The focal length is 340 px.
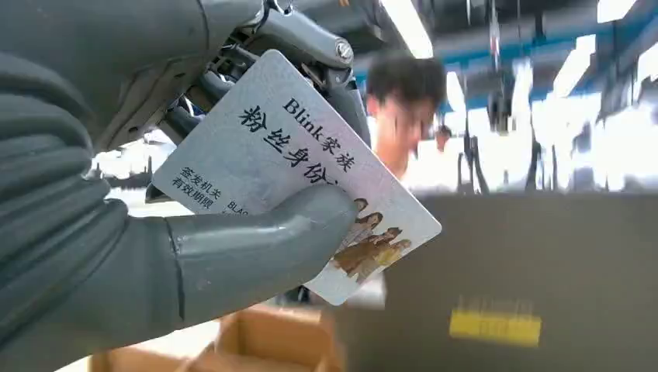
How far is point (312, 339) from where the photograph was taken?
28.5 cm

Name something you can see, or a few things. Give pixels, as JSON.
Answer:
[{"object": "card", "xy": [295, 171]}]
